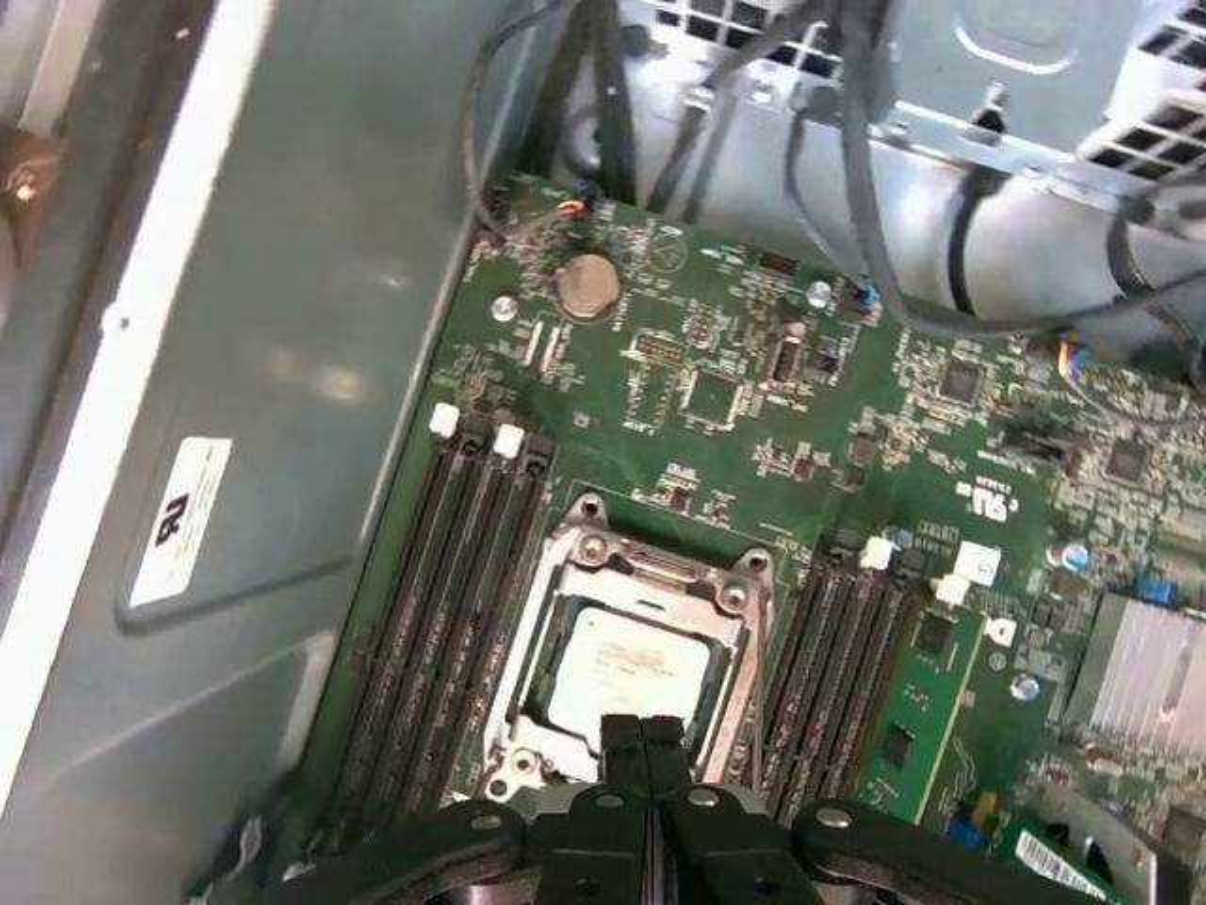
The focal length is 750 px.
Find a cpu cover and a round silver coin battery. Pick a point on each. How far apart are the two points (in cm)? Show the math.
Cpu cover: pixel (660, 566), depth ≈ 23.2 cm
Round silver coin battery: pixel (588, 283), depth ≈ 23.5 cm
Gap across the image ≈ 9.1 cm
Depth gap = 23.5 - 23.2 = 0.3 cm
Distance = sqrt(gap across the image^2 + depth gap^2) = sqrt(9.1^2 + 0.3^2) = 9.1 cm
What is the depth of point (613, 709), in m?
0.230
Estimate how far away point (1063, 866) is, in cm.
18.8
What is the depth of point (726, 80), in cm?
25.0
